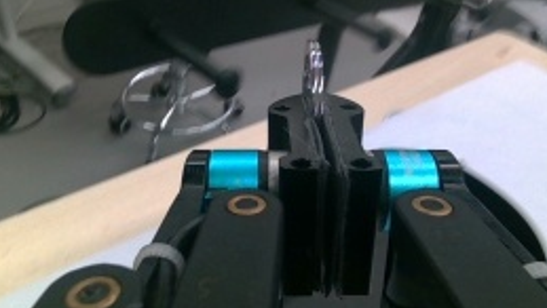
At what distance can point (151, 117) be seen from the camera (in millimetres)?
1437

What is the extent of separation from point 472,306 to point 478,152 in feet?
1.339

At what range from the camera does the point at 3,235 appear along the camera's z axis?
315 millimetres

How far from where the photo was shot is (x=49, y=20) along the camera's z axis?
181.7cm

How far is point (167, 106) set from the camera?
56.86 inches

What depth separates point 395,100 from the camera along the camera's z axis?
51.1 centimetres

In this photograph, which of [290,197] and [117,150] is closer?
[290,197]

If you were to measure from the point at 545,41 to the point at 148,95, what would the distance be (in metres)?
1.583

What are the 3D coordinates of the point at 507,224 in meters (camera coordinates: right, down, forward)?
(0.166, 0.050, 0.328)

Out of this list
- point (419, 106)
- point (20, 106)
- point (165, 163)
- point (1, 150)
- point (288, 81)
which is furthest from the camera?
point (288, 81)

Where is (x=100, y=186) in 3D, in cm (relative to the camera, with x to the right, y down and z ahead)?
(-13.5, 2.5, 35.9)

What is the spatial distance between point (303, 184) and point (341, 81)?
5.651 feet

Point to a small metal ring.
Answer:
[313, 70]

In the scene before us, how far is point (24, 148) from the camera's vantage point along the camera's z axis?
126.7cm

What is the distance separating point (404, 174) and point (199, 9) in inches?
3.72

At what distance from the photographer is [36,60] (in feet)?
4.804

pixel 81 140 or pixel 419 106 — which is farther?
pixel 81 140

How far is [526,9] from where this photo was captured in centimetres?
182.2
